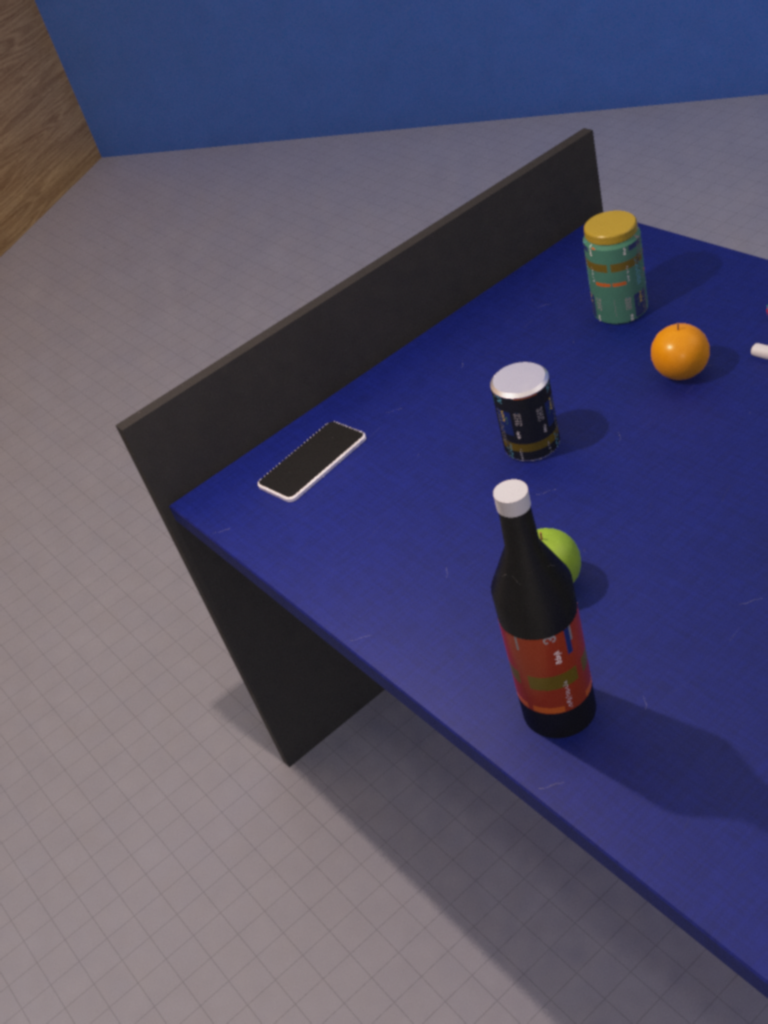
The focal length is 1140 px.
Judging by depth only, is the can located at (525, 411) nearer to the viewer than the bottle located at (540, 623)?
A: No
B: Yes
A
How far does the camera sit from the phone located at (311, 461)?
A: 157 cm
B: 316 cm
A
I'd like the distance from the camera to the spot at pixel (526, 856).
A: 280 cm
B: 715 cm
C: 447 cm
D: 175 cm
D
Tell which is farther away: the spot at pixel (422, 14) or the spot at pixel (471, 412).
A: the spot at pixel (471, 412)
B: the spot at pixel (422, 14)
B
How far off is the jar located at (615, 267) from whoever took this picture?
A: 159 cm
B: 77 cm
A
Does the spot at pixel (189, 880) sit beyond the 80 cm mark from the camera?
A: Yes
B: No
A
